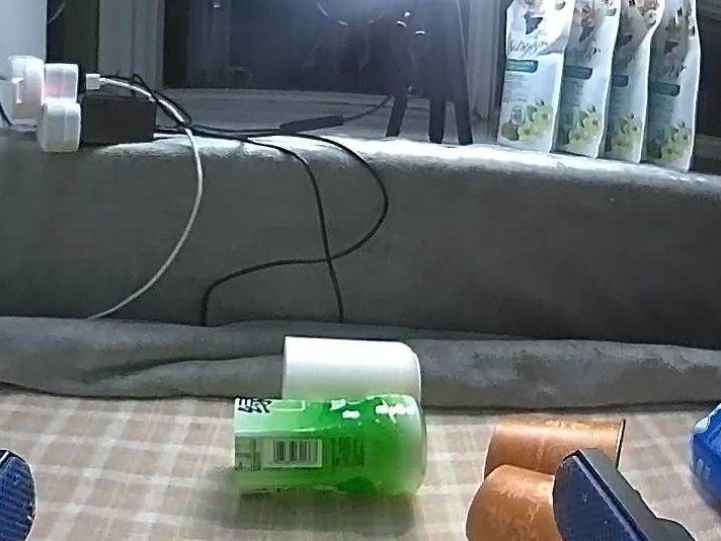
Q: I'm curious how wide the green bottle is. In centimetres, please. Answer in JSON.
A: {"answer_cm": 5.4}
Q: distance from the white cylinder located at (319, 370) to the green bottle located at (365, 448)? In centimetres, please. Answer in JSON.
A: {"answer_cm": 7.7}
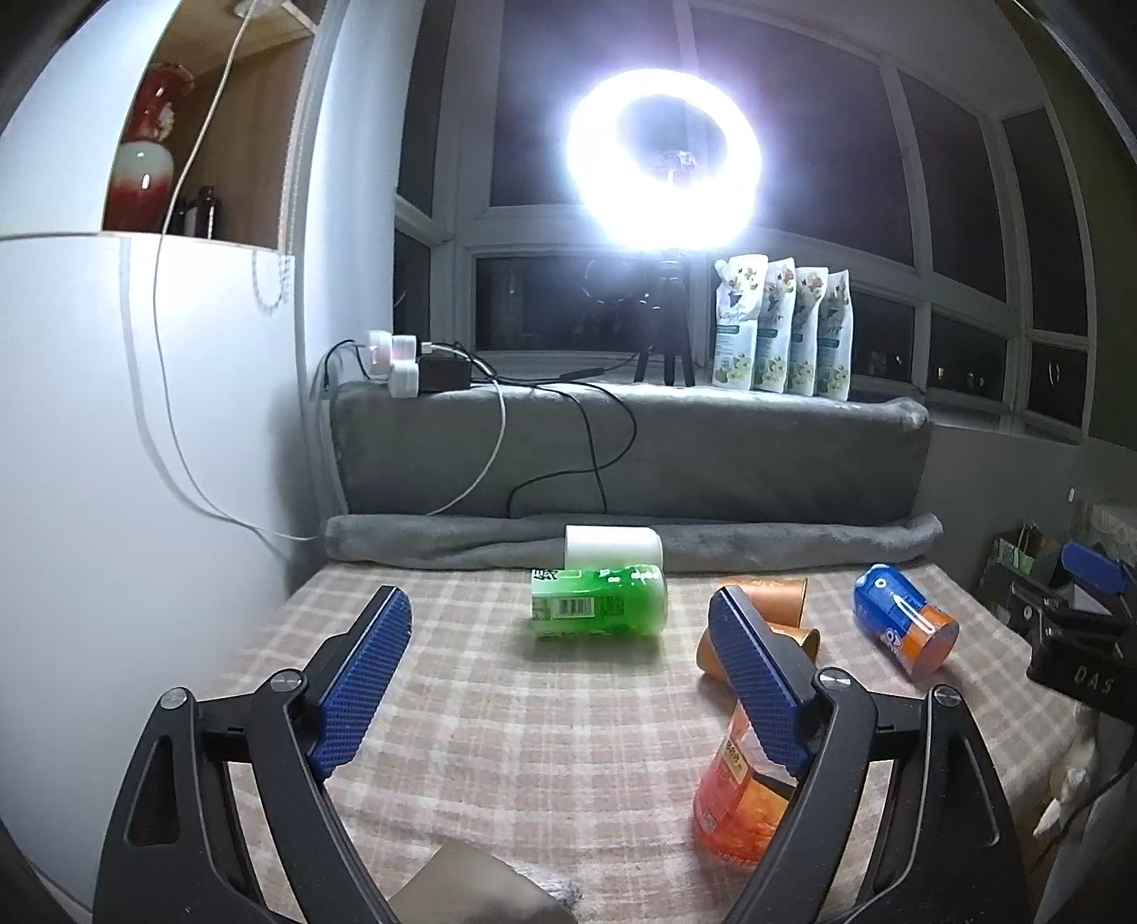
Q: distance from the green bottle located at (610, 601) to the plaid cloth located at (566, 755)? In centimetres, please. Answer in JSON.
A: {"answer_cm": 13.9}
